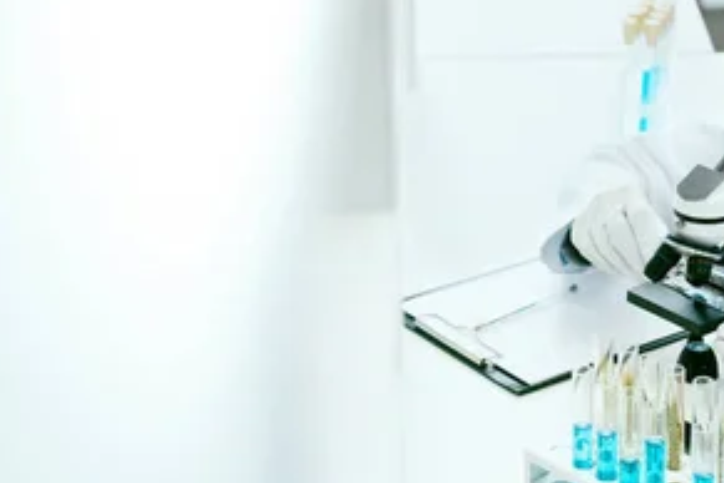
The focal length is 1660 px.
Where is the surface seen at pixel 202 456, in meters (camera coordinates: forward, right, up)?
(0.42, -0.04, -0.05)

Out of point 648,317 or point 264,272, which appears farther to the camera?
point 648,317

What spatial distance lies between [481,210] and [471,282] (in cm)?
28

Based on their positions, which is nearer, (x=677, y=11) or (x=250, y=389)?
(x=250, y=389)

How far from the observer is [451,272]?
245cm

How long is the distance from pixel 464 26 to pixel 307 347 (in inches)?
98.3

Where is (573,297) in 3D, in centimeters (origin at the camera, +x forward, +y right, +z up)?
(233, 30, -8)

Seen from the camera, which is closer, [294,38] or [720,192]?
[294,38]

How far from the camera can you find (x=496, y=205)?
2.64m

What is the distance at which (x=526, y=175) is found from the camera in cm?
273

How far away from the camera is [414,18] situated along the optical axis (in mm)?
3141

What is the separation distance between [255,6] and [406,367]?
5.34ft

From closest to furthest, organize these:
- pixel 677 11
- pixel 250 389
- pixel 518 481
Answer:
pixel 250 389 → pixel 518 481 → pixel 677 11

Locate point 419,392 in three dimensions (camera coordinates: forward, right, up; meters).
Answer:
(2.12, 0.07, -0.19)

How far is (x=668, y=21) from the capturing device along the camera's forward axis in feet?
9.41

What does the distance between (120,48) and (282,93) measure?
400 millimetres

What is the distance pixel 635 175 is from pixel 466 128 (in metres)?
0.50

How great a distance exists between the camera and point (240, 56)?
515 mm

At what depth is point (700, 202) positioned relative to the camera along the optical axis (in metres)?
1.95

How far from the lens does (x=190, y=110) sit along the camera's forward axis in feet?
1.26

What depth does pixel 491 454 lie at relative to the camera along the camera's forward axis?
1973mm

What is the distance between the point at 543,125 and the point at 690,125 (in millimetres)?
431

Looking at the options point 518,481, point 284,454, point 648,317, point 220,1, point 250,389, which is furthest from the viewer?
point 648,317
